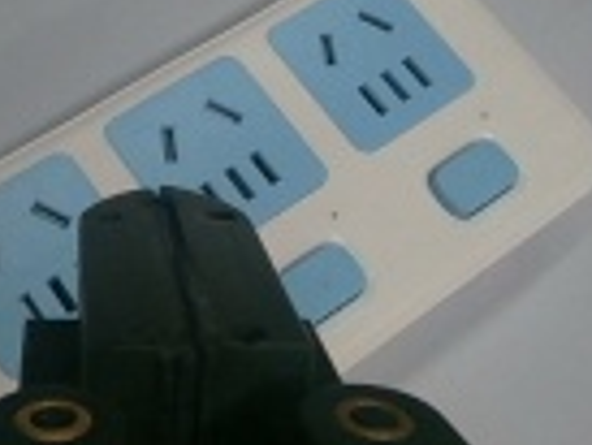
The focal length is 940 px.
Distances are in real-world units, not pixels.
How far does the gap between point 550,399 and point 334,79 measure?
0.087 m

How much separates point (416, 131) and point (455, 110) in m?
0.011

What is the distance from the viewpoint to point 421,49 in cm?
21.2

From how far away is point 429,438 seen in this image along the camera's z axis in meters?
0.075

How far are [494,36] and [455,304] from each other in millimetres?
60

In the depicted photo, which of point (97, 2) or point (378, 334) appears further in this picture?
point (97, 2)

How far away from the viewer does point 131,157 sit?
0.601 ft

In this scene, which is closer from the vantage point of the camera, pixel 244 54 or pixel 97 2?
pixel 244 54

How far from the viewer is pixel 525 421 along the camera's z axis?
22.3 cm

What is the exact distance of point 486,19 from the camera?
220mm

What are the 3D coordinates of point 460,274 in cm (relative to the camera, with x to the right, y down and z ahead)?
(3.0, 1.0, 19.6)

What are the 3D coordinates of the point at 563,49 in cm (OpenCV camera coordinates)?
(6.6, -4.5, 26.3)

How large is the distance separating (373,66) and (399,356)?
2.52 inches

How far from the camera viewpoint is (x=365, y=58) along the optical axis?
20.7 cm

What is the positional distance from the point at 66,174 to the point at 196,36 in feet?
0.227

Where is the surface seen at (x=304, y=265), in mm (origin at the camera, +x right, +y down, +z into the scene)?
(1, 8, 185)

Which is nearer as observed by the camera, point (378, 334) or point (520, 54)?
point (378, 334)

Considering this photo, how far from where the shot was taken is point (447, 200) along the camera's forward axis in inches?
7.86

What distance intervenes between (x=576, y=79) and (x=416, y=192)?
82 mm

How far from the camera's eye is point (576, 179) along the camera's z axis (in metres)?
0.212

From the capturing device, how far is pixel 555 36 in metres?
0.263
